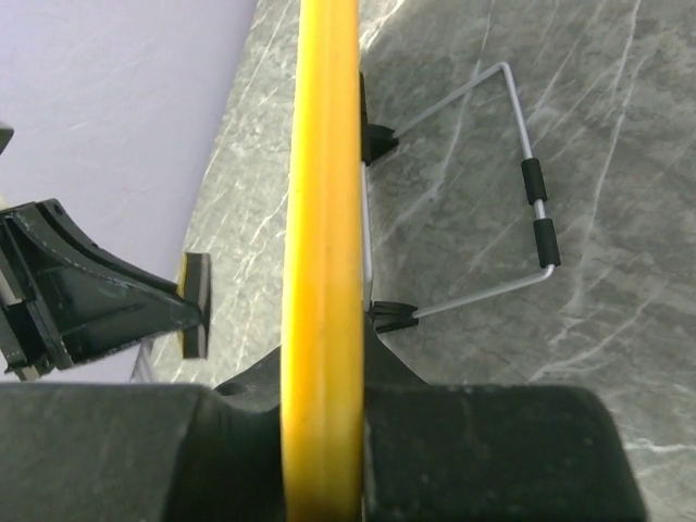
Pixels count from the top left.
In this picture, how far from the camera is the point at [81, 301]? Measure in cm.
25.9 cm.
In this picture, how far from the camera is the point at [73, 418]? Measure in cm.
3.2 cm.
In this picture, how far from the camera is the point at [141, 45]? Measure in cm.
59.8 cm.
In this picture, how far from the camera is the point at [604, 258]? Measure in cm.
22.0 cm.
